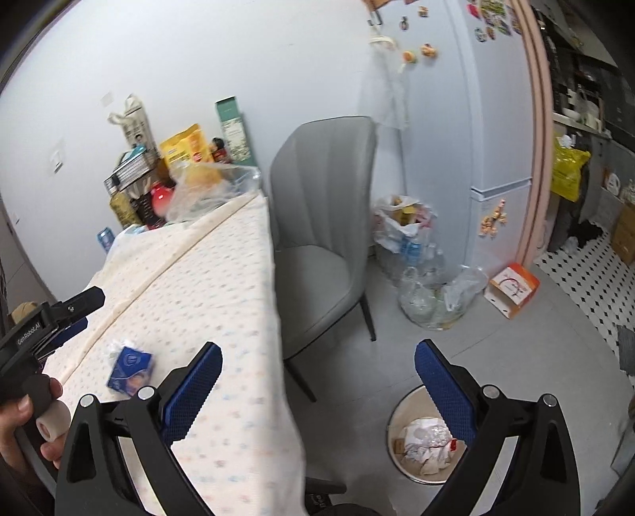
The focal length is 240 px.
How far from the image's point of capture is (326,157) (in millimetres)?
747

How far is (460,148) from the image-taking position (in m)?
0.711

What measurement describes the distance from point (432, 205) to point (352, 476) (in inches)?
47.60

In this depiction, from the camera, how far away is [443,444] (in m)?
0.497

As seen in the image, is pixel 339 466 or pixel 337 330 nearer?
pixel 339 466

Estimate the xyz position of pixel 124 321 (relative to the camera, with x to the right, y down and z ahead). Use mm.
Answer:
(-378, 96, 359)

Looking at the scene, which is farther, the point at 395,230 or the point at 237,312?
the point at 395,230

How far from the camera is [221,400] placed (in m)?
0.215

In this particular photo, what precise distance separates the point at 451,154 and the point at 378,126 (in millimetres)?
416

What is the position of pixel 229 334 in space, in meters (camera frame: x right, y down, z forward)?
(-0.110, 0.078, 0.285)

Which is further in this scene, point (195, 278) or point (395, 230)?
point (395, 230)

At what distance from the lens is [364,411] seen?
0.826 meters

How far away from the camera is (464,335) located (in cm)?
94.2

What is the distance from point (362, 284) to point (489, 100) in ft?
2.586

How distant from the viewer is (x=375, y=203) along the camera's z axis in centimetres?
124.9

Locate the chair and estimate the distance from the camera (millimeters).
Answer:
[317, 253], 903 millimeters

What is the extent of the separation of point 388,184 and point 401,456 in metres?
1.220

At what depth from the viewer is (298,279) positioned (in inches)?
32.24
